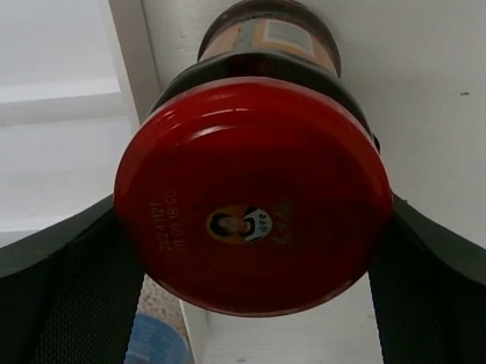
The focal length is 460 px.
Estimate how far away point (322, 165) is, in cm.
9.9
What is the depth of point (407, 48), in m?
0.22
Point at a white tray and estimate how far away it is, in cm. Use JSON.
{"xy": [34, 83], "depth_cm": 22.7}
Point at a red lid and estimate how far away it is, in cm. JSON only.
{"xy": [252, 193], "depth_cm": 10.3}
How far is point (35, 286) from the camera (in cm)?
7.4
